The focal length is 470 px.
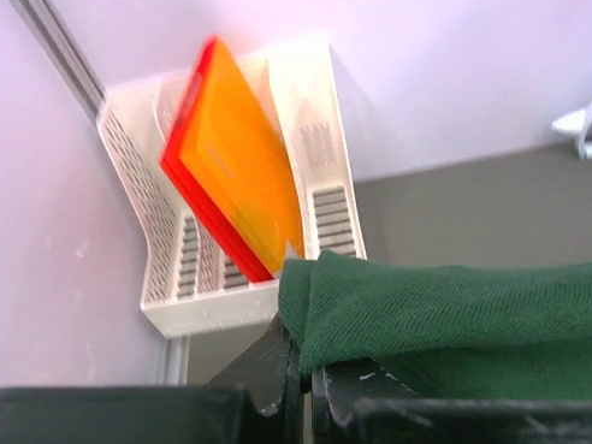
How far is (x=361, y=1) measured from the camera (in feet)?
2.034

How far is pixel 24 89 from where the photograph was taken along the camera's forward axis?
0.551m

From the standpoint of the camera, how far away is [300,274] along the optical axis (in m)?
0.119

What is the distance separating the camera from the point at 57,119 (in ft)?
1.979

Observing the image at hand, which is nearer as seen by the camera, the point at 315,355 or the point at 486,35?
the point at 315,355

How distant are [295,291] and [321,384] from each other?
38mm

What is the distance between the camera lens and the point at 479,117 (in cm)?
76.6

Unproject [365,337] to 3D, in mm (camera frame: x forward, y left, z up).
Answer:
(97, -14, -24)

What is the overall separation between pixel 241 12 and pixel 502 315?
0.607 m

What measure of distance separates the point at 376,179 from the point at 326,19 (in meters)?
0.305

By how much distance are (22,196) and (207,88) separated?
0.238 metres

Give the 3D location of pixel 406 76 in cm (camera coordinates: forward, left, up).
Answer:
(70.5, -16.4, 21.5)

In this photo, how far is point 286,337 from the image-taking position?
0.341 feet

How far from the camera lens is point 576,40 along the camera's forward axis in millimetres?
675

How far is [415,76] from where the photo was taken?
2.314 feet

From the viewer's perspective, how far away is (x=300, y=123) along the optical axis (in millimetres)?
752

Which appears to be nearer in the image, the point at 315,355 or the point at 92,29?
the point at 315,355

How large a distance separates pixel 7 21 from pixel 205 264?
414 millimetres

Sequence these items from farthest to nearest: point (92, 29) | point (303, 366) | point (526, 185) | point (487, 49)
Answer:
point (526, 185)
point (487, 49)
point (92, 29)
point (303, 366)

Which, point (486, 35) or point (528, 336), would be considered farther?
point (486, 35)

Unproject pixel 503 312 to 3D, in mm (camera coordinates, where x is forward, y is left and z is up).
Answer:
(102, -46, -20)

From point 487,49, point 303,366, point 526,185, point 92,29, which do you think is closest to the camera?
point 303,366

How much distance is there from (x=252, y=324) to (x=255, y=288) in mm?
92
